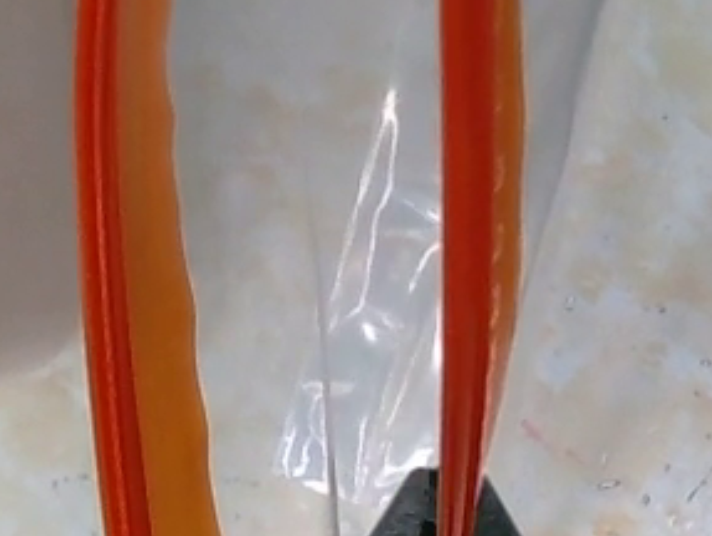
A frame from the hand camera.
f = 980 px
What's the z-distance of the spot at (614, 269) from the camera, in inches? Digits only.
11.8
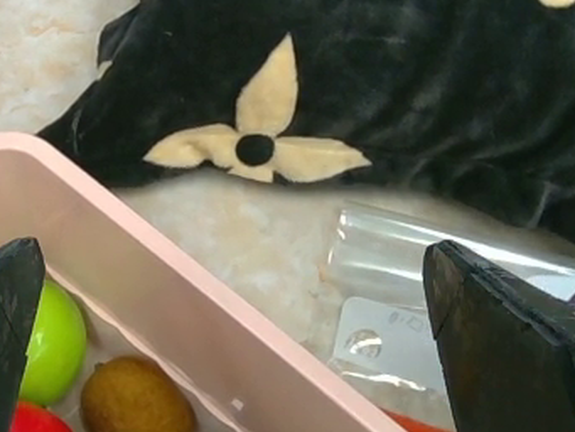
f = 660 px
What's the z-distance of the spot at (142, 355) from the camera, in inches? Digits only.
15.4
